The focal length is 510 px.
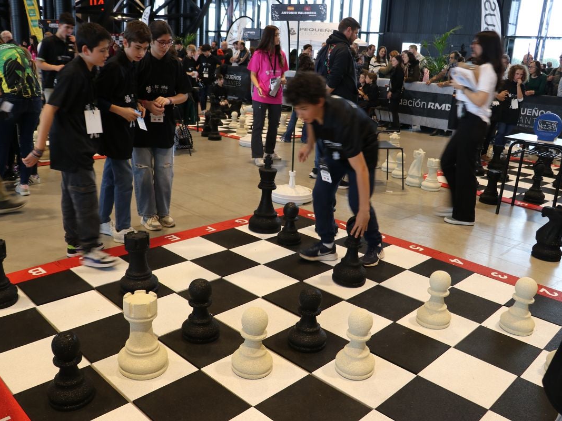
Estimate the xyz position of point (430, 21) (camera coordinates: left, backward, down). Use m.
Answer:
(-5.05, -17.40, -6.41)

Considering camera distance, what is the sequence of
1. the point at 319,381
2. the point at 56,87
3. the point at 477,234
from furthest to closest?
the point at 477,234
the point at 56,87
the point at 319,381

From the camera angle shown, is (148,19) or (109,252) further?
(148,19)

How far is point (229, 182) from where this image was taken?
4.93 metres

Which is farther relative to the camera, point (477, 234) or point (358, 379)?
point (477, 234)

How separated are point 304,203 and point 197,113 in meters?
3.11

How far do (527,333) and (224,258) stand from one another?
1.68 meters

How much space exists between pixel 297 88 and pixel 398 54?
22.9 ft

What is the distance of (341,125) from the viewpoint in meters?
2.48

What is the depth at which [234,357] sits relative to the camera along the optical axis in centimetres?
202

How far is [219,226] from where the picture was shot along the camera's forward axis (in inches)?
145

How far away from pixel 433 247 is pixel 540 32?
13900 mm

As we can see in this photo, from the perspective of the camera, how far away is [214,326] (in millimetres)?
2225

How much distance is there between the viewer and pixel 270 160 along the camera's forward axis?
3.74 meters

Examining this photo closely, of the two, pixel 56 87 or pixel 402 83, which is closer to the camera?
pixel 56 87

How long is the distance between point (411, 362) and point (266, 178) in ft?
6.02

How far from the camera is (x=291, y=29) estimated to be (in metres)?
10.6

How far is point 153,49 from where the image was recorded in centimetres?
313

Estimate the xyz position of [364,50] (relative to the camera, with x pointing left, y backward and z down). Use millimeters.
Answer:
(-2119, -12958, -4049)

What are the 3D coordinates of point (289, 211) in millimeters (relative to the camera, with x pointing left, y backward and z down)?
(-54, -3302, 5)

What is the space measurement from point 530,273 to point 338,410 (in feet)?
6.31

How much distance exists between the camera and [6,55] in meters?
3.79

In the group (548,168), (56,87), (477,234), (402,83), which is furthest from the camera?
(402,83)
